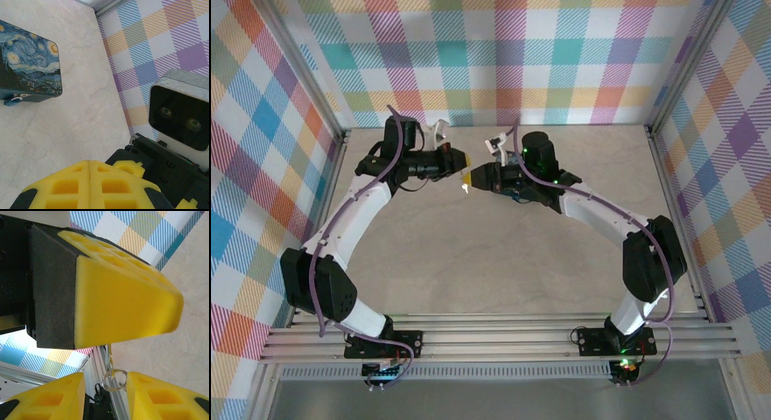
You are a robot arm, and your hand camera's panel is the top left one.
Is the plaid wall at (160, 39) more distant from the camera than 39 cm?
Yes.
Depth estimate for the table at (39, 143), please.
37.9 cm.
does the tin at (12, 56) exceed 17 cm in distance from the camera
Yes.
the depth at the padlock at (13, 99)?
31.8 cm.
Is the spot at pixel (63, 110) further away from the camera than the spot at pixel (175, 118)?
Yes.
If I'm looking through this camera, how far away is the spot at pixel (116, 72)?
82.6 cm.
camera to the spot at pixel (181, 103) distance pls
10.3 cm.
